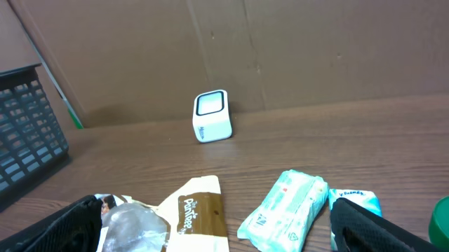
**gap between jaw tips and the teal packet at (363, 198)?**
The straight-line distance between the gripper tips and the teal packet at (363, 198) is 0.24 meters.

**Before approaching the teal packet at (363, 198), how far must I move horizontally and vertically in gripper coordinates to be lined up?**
The in-plane displacement from the gripper axis to the teal packet at (363, 198) amounts to 0.16 meters right and 0.11 meters down.

